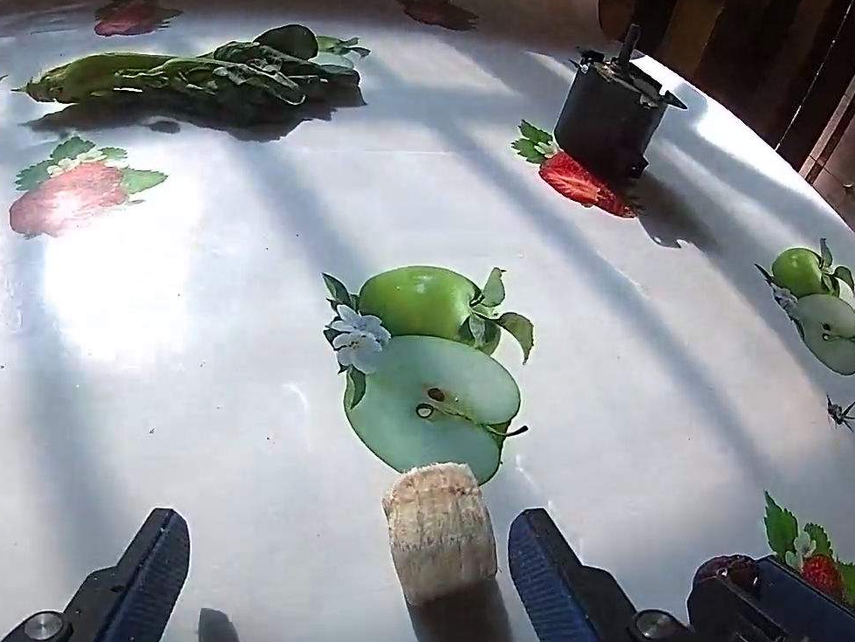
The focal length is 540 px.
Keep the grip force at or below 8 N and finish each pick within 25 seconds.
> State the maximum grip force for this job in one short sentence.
The maximum grip force is 8 N.
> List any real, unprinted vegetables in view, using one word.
Greens
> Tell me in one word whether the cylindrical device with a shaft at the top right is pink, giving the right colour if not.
Black
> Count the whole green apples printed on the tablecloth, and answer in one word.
Two
> How wide is the pale chunk at x=440, y=535, for grasping purposes? (in mm) Answer in a sentence.
The pale chunk at x=440, y=535 is roughly 25 mm across.
